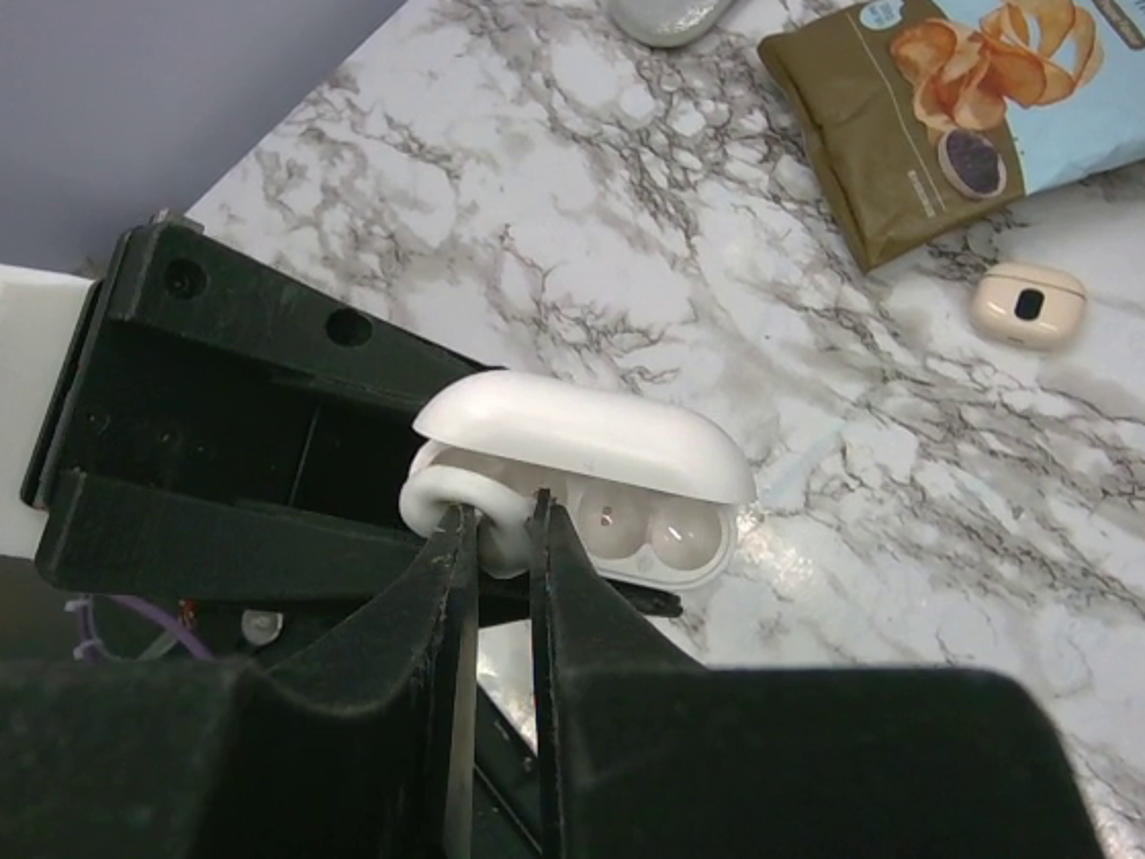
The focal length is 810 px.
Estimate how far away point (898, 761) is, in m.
0.032
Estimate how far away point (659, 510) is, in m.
0.157
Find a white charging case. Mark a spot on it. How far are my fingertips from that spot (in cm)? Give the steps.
Where the fingertips would meet: at (510, 526), depth ≈ 14.9 cm
White charging case: at (653, 481), depth ≈ 14.3 cm
Ahead = object depth - fingertip depth = 14.3 - 14.9 = -0.6 cm
Right of the fingertips ≈ 2.6 cm
Down from the fingertips ≈ -0.9 cm
Total distance = sqrt(ahead^2 + right^2 + down^2) = sqrt((-0.6)^2 + 2.6^2 + (-0.9)^2) = 2.8 cm
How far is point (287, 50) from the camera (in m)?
0.677
